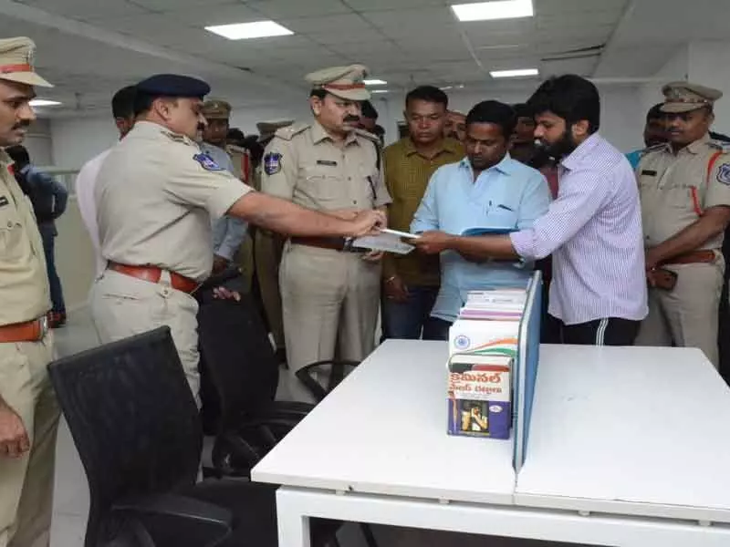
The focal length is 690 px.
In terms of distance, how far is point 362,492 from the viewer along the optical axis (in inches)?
56.0

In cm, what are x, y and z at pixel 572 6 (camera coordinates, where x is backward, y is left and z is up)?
(-649, -193, 248)

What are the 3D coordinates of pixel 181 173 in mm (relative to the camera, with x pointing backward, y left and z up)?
(-2148, 579, 314)

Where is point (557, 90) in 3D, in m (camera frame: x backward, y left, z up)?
(-2.47, -0.68, 0.65)

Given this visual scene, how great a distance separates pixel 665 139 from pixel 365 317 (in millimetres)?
2191

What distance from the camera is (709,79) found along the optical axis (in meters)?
7.65

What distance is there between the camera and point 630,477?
4.55ft

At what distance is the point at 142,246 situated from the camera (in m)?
2.18

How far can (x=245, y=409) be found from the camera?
2342 mm

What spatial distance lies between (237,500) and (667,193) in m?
2.53

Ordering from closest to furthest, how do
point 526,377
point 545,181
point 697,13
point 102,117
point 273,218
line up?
1. point 526,377
2. point 273,218
3. point 545,181
4. point 697,13
5. point 102,117

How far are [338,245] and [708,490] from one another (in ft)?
6.23

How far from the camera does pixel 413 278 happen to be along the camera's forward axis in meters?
3.27

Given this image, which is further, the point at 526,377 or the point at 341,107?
the point at 341,107

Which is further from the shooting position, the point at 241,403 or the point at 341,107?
the point at 341,107

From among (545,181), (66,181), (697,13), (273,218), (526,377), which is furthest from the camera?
(66,181)

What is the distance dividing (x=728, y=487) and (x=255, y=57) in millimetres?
8086

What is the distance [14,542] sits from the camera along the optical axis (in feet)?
6.46

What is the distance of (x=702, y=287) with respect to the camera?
10.6 ft

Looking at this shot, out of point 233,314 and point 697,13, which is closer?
point 233,314

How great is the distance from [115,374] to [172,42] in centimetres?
647

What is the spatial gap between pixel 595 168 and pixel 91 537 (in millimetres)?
1919

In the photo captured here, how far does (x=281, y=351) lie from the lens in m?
4.74
